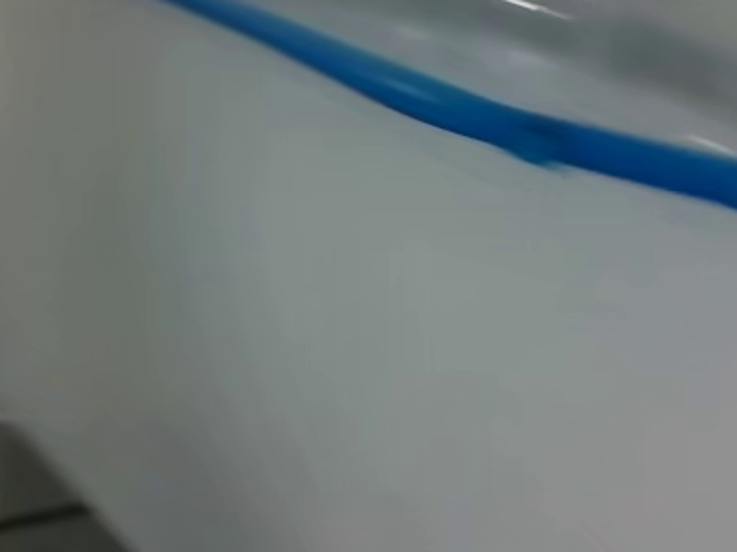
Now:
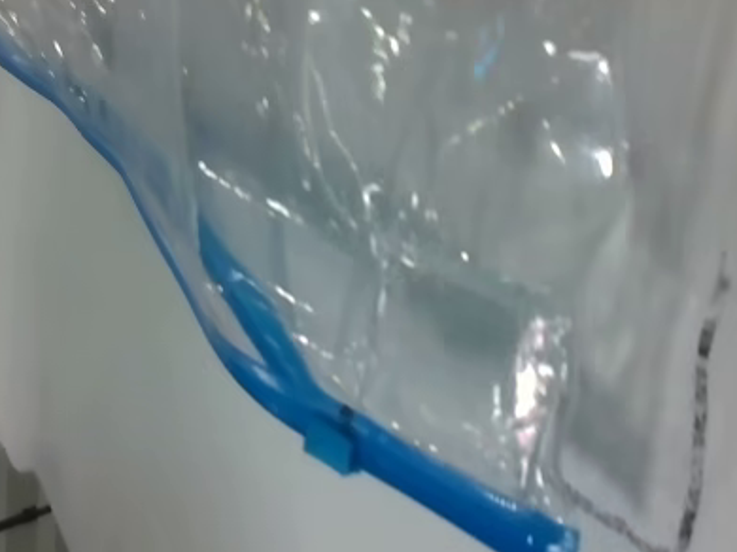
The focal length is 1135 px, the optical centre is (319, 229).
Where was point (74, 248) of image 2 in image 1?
out of view
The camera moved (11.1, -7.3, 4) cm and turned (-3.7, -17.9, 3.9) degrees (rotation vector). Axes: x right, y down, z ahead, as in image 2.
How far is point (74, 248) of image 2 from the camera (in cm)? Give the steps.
Match in image 1: out of view, so can't triangulate
Depth ≈ 44.9 cm
